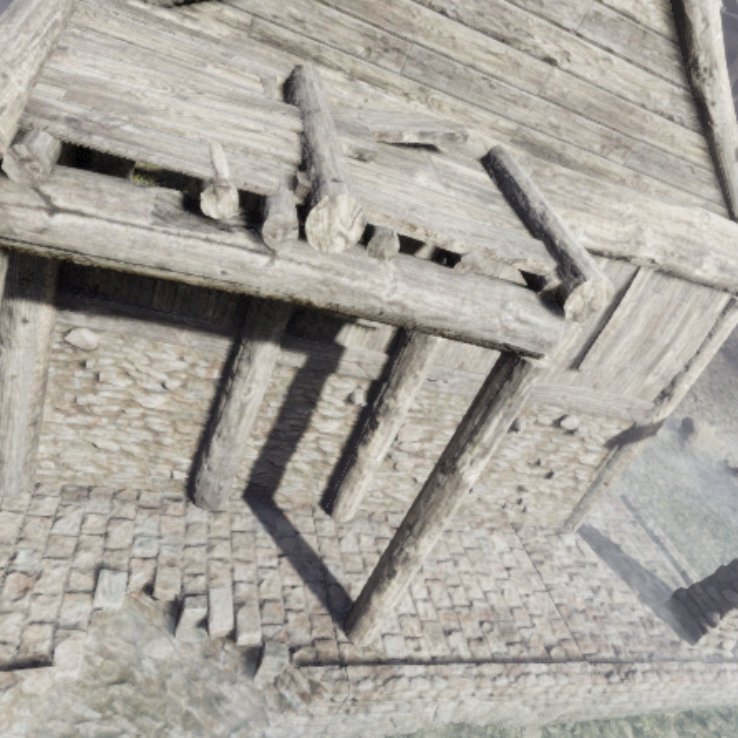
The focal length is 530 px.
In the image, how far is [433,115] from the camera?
5.54 meters

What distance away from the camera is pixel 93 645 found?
255 inches

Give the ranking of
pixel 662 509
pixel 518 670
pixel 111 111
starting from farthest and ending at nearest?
1. pixel 662 509
2. pixel 518 670
3. pixel 111 111

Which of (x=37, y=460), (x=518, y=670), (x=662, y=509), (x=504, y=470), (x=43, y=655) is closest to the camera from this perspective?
(x=43, y=655)

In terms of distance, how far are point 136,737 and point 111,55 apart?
714 cm

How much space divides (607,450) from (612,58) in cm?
641

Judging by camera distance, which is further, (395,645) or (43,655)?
(395,645)

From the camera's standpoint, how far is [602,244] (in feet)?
22.5

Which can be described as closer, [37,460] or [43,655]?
[43,655]

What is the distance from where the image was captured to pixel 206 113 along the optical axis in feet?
12.4

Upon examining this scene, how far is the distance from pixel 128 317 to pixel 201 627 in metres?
3.98

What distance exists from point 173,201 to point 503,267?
15.0ft

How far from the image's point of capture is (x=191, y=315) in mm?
6074

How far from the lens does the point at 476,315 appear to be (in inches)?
172

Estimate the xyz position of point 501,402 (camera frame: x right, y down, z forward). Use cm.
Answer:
(122, 31, 511)

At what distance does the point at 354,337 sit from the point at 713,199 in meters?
4.93

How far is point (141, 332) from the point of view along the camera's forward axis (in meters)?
6.04

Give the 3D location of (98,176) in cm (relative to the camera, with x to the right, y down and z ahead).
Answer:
(-176, -125, 329)

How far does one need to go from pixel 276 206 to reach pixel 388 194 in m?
1.11

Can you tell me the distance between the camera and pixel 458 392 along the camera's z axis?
7902 millimetres

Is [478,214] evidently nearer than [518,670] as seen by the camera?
Yes

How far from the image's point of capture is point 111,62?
380 cm

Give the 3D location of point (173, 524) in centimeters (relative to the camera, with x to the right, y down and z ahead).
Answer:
(-275, 218, 727)
